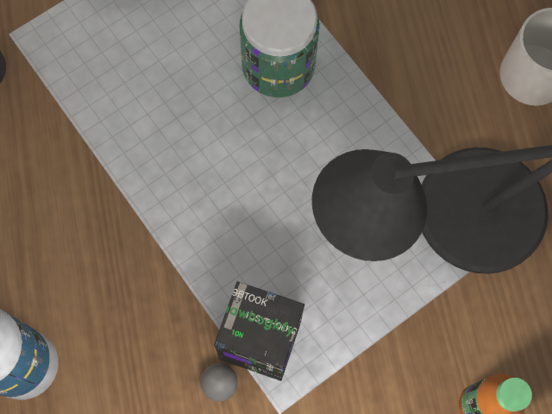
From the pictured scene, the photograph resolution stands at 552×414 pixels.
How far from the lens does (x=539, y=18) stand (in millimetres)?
1011

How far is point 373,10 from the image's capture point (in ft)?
3.591

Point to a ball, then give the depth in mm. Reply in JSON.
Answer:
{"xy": [219, 382], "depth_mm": 924}

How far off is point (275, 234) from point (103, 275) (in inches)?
7.91

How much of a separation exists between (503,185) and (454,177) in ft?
0.183

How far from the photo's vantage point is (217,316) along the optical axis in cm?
98.3

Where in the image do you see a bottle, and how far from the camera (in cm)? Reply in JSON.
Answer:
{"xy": [496, 396], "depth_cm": 83.6}

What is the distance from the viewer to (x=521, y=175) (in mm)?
1015

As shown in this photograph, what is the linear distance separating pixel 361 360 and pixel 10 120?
49.8 cm

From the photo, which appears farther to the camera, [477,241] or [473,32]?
[473,32]

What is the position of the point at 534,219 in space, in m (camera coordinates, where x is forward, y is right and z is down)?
(1.000, 0.293, 0.014)

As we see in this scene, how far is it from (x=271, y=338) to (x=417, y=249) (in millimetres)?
241

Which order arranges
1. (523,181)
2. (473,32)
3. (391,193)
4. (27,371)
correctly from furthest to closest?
(473,32) → (523,181) → (27,371) → (391,193)

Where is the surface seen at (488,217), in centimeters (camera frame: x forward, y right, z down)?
(100.0, 24.1, 1.2)

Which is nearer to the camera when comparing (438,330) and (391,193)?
(391,193)

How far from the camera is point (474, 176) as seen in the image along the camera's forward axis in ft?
3.327

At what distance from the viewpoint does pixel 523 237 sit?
99.4cm

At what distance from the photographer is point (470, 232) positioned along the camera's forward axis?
995 mm

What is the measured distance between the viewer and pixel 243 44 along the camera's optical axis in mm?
974
